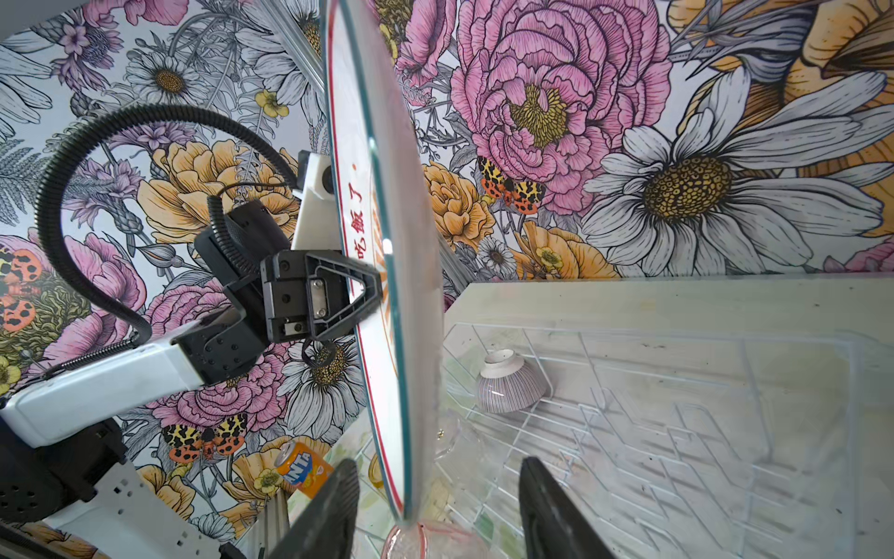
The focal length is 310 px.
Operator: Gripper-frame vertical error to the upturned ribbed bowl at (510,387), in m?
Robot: In the tool frame, the vertical correction needed to align with the upturned ribbed bowl at (510,387) is 0.220 m down.
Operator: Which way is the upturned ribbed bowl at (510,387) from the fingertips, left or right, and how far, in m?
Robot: Centering the tool tip on the upturned ribbed bowl at (510,387) calls for a sideways translation of 0.107 m to the right.
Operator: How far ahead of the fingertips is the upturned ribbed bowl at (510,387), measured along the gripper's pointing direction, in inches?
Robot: The forward offset of the upturned ribbed bowl at (510,387) from the gripper's fingertips along the approach axis is 11.0 in.
